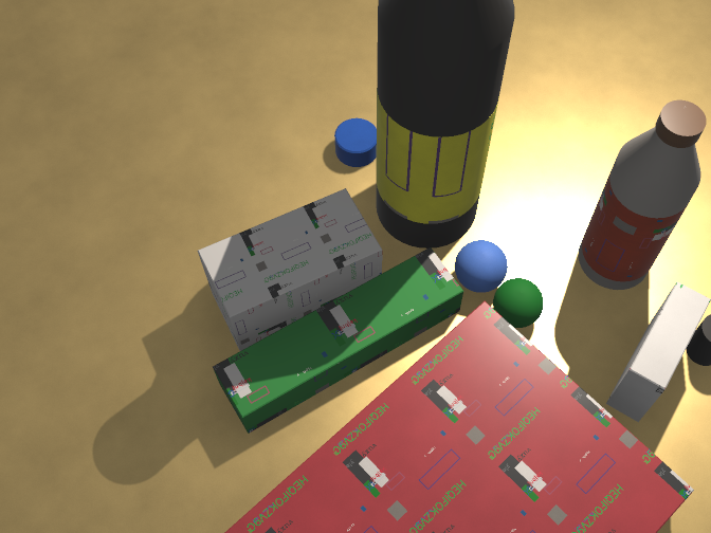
1. Do you think the cylinder seen at column 356, row 142 or the spot at column 529, row 472 is closer to the camera? Format: JSON
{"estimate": "spot at column 529, row 472"}
2. How far from the camera would you say the box seen at column 290, row 265 is? Answer in cm. Format: JSON
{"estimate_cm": 65.5}
3. Compare the depth of the spot at column 473, row 455 and the spot at column 549, row 296; which is closer to the camera? Format: JSON
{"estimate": "spot at column 473, row 455"}
4. Which is nearest the camera out of the spot at column 451, row 441 and the spot at column 533, row 225? Format: JSON
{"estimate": "spot at column 451, row 441"}
